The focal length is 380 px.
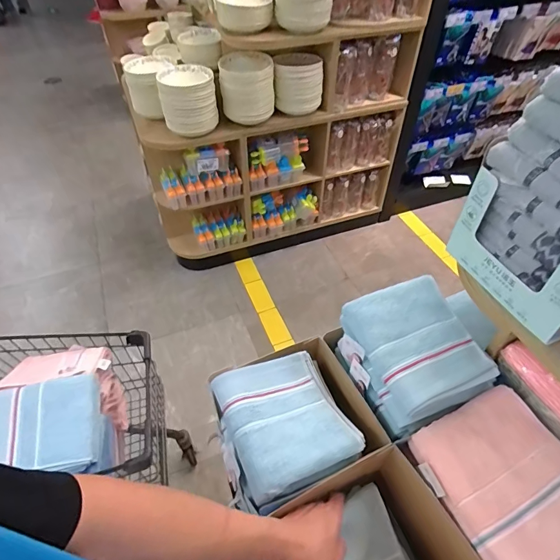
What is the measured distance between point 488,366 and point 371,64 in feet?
5.351

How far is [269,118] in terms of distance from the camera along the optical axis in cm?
171.8

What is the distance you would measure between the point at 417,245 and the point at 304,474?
2.104 meters

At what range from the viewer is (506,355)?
56.5cm

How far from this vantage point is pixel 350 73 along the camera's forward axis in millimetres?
1725

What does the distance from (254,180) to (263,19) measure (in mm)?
667

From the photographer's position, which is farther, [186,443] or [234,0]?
[234,0]

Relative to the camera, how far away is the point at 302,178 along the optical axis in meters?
1.991

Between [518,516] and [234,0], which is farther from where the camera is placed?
[234,0]

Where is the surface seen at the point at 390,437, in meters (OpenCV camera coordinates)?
(0.165, 0.235, 0.572)

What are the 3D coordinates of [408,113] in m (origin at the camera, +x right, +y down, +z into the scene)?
(0.656, -0.850, 1.959)

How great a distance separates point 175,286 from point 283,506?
171.7 cm

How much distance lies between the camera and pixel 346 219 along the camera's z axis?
7.908 feet

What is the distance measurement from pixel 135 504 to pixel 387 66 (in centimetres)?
198.4

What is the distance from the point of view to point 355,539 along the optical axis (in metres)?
0.538

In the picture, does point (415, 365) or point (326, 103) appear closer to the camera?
point (415, 365)

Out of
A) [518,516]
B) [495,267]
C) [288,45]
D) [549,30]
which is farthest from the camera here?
[549,30]

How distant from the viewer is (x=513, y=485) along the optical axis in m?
0.466

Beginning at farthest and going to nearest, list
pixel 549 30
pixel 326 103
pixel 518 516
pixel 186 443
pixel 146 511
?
pixel 549 30 → pixel 326 103 → pixel 186 443 → pixel 518 516 → pixel 146 511

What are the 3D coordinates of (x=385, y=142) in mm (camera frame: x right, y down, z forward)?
(566, -739, 2062)

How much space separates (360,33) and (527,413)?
1.641 metres

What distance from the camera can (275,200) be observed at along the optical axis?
2.107 m

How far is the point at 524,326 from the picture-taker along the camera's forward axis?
0.523 meters
